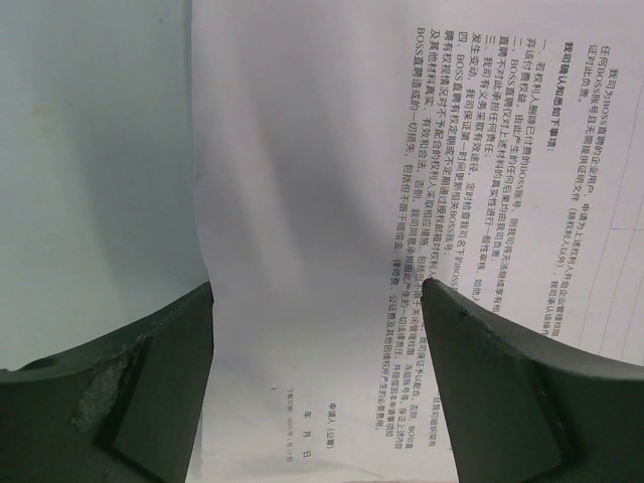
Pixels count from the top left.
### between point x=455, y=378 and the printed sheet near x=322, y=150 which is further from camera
The printed sheet near x=322, y=150.

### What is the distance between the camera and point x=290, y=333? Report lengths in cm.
About 15.1 cm.

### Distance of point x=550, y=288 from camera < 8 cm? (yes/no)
No.

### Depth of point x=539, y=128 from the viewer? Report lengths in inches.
About 5.4 in.

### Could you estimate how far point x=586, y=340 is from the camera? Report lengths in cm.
About 16.0 cm.

